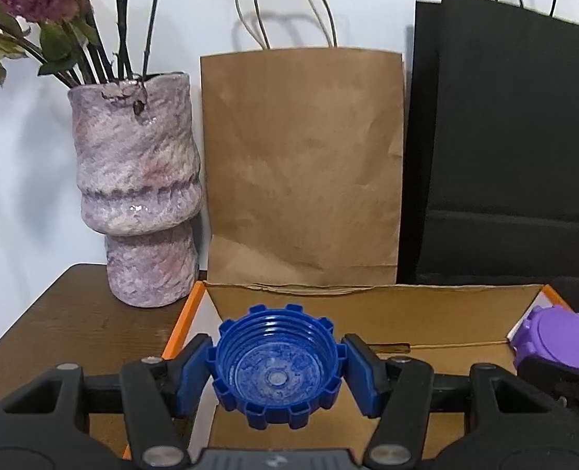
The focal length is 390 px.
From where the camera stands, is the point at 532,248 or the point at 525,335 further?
the point at 532,248

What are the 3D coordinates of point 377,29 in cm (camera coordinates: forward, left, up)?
(37.3, -9.7, 22.4)

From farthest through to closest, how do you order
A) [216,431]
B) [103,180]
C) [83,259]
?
[83,259] → [103,180] → [216,431]

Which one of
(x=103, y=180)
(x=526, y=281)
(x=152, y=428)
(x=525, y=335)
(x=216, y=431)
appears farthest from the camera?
(x=526, y=281)

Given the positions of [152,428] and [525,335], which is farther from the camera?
[525,335]

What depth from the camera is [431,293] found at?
325mm

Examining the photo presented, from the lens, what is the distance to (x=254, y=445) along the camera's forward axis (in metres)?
0.249

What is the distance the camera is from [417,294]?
326 mm

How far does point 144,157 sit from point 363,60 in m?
0.224

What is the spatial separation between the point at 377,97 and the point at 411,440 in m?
0.341

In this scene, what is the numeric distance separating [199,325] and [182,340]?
3.3 cm

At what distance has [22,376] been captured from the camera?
0.944ft

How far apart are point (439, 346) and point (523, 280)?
0.116 metres

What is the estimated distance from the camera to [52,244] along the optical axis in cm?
51.8

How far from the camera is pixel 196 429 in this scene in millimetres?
237

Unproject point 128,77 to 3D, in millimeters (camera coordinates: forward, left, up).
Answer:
(302, 141, 140)

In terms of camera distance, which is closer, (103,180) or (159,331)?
(103,180)

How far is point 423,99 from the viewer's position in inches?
13.24

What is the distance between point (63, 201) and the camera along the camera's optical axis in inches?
19.17

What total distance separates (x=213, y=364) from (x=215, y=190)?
300mm

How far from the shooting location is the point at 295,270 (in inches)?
16.06

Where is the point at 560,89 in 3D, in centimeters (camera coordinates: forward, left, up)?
(27.8, -25.2, 13.7)

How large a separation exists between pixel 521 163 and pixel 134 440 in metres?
0.364
